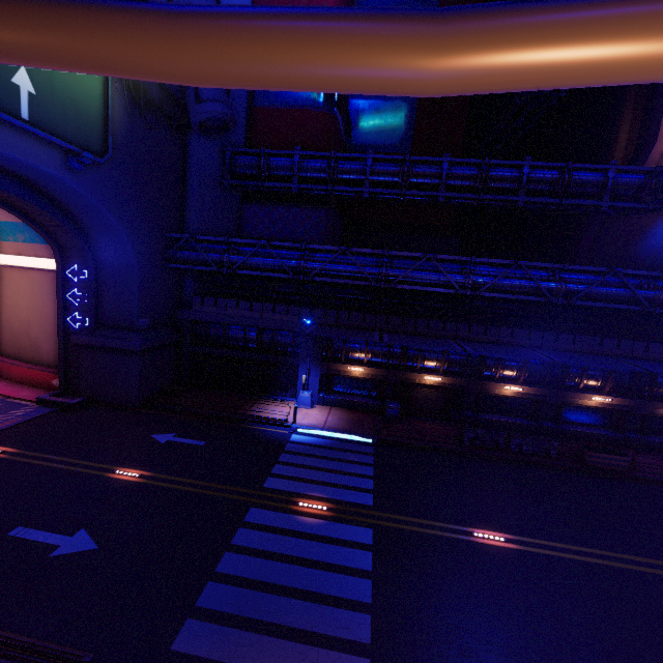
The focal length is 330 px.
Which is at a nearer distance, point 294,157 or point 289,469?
point 289,469

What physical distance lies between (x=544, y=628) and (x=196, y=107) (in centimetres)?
2642

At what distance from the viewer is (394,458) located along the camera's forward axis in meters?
17.1

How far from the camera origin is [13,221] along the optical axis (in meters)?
18.9

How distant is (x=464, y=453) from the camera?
718 inches

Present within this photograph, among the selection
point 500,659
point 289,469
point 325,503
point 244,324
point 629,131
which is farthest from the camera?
point 629,131

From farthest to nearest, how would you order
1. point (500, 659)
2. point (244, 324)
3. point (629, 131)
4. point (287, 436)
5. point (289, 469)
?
point (629, 131) > point (244, 324) > point (287, 436) > point (289, 469) > point (500, 659)

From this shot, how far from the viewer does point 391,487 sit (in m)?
14.5

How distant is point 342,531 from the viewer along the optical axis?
11.6 metres

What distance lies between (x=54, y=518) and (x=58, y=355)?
42.8ft

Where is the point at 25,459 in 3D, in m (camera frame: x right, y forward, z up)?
(-13.03, 14.11, -5.45)

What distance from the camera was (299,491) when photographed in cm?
1366

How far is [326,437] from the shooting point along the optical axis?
18.7 metres

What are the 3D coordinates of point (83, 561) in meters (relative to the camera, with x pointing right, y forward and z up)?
(-7.15, 9.55, -6.64)

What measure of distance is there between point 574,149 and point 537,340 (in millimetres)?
34695

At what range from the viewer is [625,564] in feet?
37.3

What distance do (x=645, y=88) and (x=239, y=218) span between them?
37.8 meters

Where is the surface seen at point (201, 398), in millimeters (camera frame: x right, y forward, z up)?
(-8720, 22234, -4482)

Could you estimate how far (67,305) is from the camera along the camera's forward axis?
66.3ft

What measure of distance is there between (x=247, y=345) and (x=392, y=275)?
36.9 feet

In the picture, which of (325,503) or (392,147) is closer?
(325,503)

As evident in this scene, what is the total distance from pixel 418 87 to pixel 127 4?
58cm

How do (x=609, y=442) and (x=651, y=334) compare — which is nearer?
(x=651, y=334)
